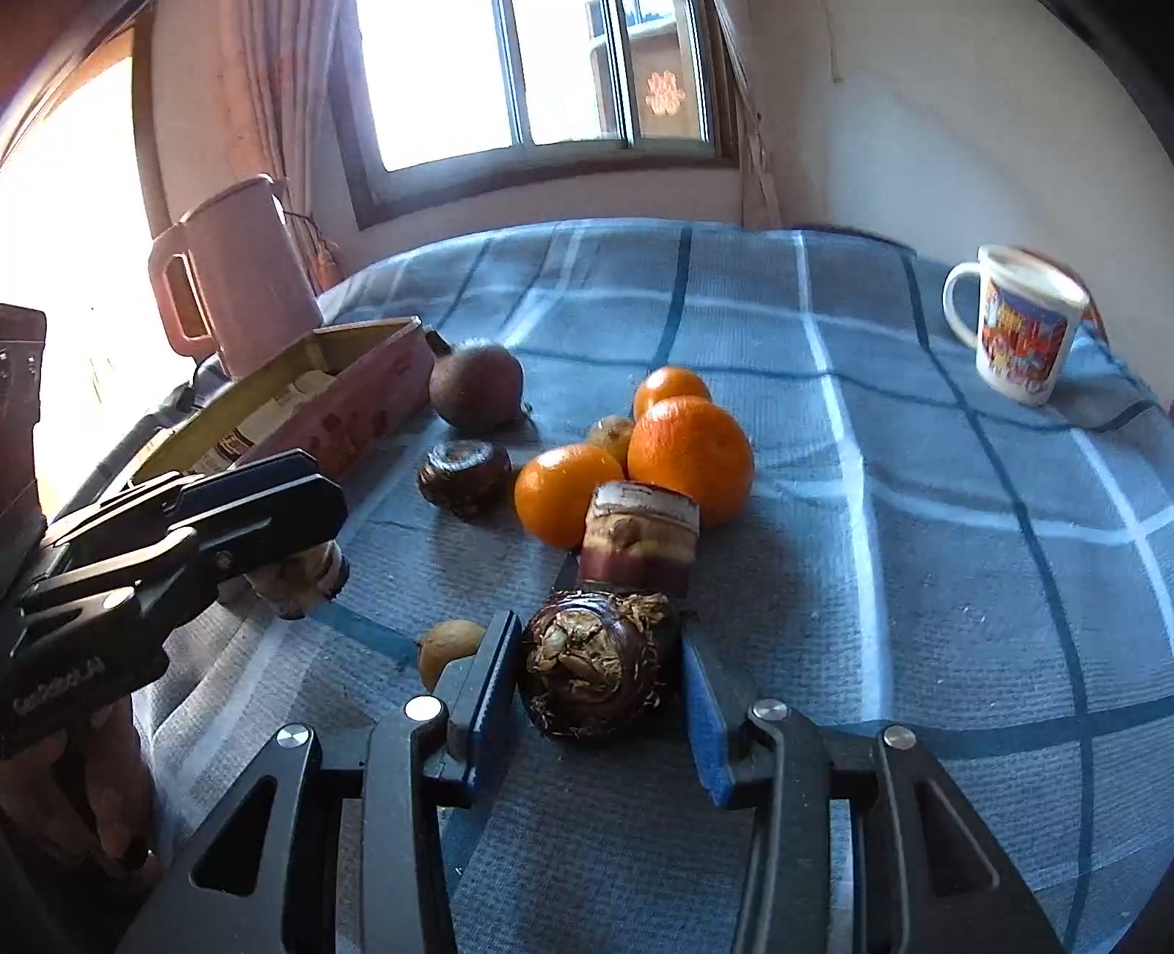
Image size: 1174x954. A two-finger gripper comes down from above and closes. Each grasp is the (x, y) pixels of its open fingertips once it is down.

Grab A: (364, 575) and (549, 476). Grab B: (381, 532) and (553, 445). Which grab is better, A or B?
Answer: B

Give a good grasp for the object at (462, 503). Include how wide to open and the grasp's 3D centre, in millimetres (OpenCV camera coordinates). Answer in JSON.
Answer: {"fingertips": [[431, 550], [495, 437]], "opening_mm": 71, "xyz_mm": [-53, -8, 185]}

